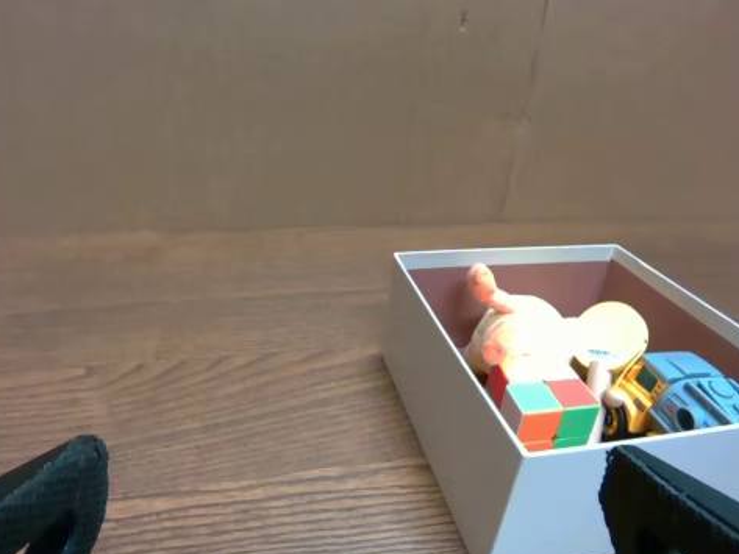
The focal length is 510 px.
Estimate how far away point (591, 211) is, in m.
0.709
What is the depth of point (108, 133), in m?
0.518
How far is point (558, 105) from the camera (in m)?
0.619
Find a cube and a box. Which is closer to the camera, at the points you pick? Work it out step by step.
Cube: at (531, 411), depth ≈ 29.0 cm
Box: at (521, 497), depth ≈ 22.0 cm
Depths: 22.0 < 29.0
Answer: box
